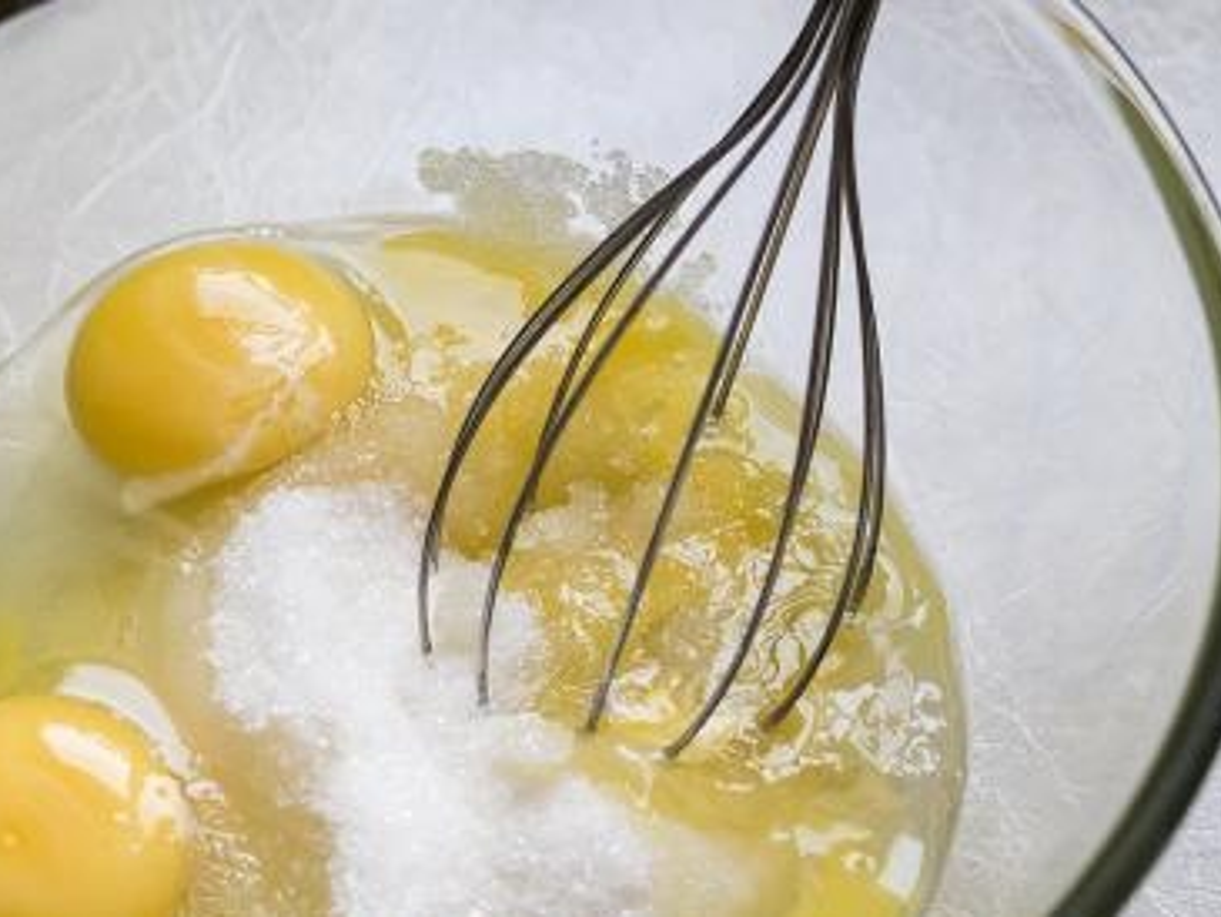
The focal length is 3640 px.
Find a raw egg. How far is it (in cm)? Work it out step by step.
Pixel: (215, 359)
Edges: (68, 403), (366, 316)
Size in the image = √((366 - 68)² + (403 - 316)²) = 310 px
True size ≈ 3.9 cm
Depth = focal length × true size / size in the image = 3640 × 3.9 / 310 = 45.8 cm
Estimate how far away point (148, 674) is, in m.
0.45
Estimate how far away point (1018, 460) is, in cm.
46.4
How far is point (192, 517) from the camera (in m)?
0.46
